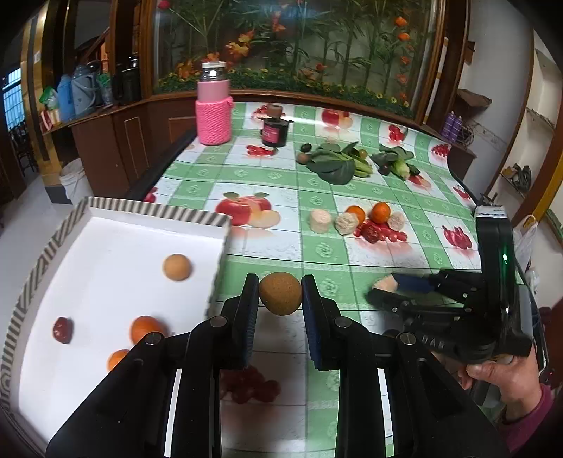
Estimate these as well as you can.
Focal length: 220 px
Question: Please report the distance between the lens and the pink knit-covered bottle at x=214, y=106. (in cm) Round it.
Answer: 37 centimeters from the camera.

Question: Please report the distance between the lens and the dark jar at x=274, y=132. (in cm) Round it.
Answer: Somewhere near 43 centimeters.

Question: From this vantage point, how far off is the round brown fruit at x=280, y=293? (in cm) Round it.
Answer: Maybe 11 centimeters.

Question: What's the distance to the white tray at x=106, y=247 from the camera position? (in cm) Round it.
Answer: I'd estimate 20 centimeters.

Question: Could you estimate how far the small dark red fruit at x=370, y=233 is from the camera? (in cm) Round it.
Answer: It's roughly 27 centimeters from the lens.

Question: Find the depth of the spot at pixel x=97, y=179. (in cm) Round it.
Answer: 113 centimeters, roughly.

